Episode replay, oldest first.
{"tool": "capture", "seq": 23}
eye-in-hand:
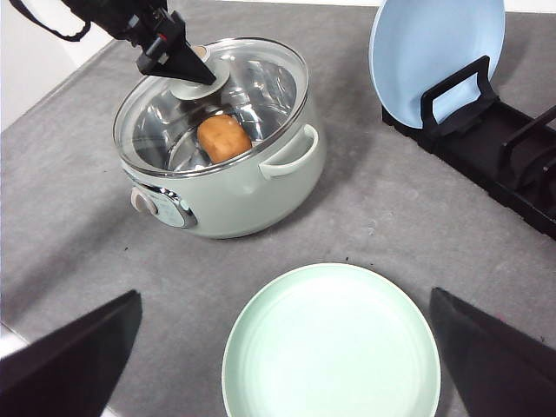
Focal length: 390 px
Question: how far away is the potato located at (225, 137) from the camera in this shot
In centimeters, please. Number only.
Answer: 47.8

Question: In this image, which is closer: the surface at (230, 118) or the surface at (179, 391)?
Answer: surface at (179, 391)

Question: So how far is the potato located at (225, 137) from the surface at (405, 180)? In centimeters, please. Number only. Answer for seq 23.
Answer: 23.1

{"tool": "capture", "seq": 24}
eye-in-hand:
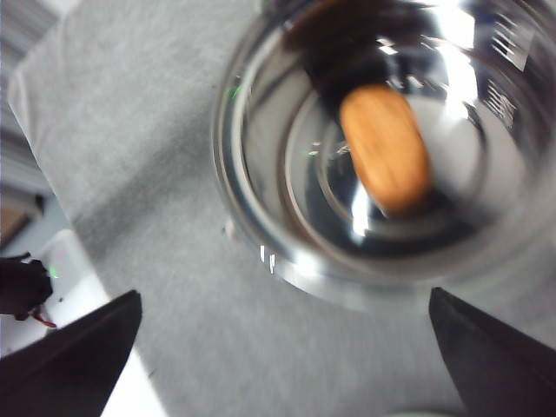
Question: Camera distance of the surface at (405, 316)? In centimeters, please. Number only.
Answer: 32.6

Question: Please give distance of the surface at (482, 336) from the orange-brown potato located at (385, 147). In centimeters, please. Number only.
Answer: 19.8

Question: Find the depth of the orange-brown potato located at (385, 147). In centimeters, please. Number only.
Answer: 26.9

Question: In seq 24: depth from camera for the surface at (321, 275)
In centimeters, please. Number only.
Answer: 22.6

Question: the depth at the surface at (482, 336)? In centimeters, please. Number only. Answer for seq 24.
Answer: 8.5

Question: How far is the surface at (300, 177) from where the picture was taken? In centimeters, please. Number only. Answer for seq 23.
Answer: 44.5

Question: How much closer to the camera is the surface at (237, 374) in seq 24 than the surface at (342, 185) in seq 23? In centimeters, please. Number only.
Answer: 15.0

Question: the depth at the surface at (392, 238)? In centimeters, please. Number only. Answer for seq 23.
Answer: 45.2

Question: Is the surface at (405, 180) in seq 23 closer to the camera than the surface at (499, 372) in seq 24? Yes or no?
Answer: no

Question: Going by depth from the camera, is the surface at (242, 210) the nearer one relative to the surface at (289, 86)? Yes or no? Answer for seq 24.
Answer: yes

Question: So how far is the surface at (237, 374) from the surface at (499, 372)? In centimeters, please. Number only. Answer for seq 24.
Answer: 32.3

